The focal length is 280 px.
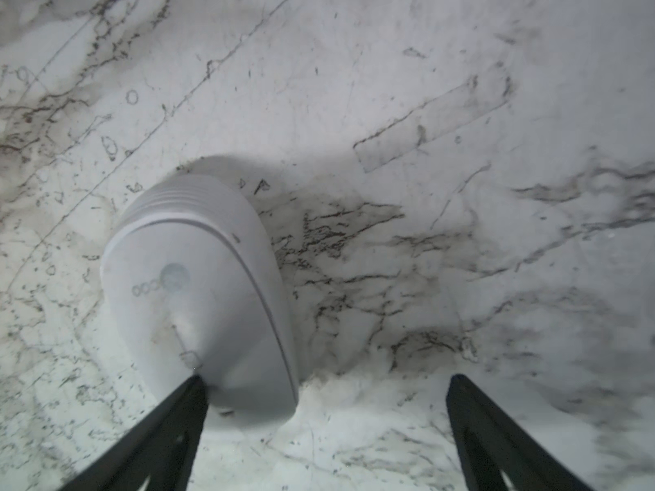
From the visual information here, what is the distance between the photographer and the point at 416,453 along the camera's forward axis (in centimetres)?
11.4

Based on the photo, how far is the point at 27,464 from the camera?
0.141 m

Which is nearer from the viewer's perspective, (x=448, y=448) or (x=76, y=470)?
(x=448, y=448)

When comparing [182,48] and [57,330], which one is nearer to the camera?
[182,48]

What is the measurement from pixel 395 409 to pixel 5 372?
0.186 meters

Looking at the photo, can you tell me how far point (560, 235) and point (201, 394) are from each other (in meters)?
0.135

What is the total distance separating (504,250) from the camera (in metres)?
0.100

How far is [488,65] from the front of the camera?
0.307 ft

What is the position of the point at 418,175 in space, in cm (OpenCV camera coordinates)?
(3.4, -2.4, 10.1)

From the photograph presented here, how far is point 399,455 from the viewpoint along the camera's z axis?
0.115 metres

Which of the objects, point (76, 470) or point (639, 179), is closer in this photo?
point (639, 179)

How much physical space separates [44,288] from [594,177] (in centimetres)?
22.9

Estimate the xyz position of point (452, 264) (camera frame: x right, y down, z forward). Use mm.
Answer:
(47, 7, 103)

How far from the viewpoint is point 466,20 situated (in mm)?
93

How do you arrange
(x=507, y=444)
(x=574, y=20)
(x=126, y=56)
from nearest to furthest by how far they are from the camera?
(x=507, y=444) < (x=574, y=20) < (x=126, y=56)

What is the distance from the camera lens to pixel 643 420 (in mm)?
100

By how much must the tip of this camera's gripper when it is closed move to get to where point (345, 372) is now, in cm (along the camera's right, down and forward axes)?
(0.6, 0.0, 1.7)

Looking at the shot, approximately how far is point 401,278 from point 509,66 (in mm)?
78

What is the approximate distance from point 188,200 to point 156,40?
70 mm

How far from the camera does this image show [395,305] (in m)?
0.108

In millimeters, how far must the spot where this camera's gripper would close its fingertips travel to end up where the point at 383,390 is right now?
27

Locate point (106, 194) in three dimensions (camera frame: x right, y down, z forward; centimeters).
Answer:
(-9.5, -2.1, 11.9)

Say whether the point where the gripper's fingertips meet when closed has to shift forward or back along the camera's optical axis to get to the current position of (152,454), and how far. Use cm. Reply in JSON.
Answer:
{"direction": "back", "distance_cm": 2.6}

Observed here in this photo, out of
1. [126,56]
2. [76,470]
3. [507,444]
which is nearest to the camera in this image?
[507,444]

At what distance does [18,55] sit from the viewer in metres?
0.118

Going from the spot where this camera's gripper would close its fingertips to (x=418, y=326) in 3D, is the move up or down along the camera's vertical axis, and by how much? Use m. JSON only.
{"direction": "up", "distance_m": 0.019}

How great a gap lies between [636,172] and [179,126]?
0.549 ft
